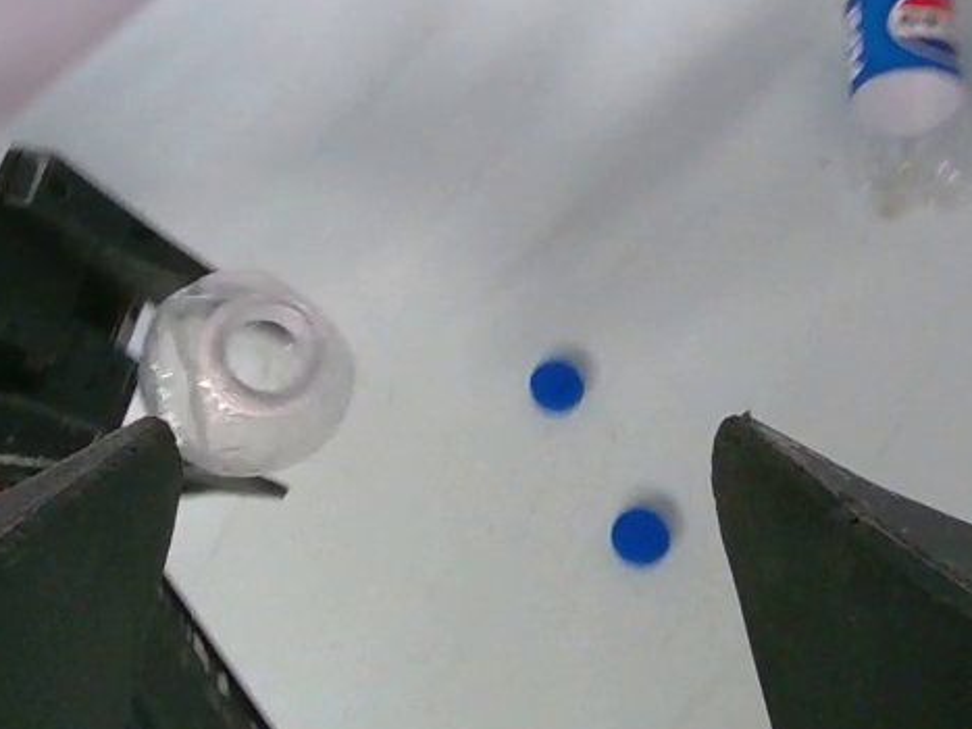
[request] The blue cap located at [644, 530] closer than 49 centimetres to the fingertips?
[reply] yes
[request] Is the separation between the bottle located at [246, 363] and the tool tip below 20 centimetres?
[reply] yes
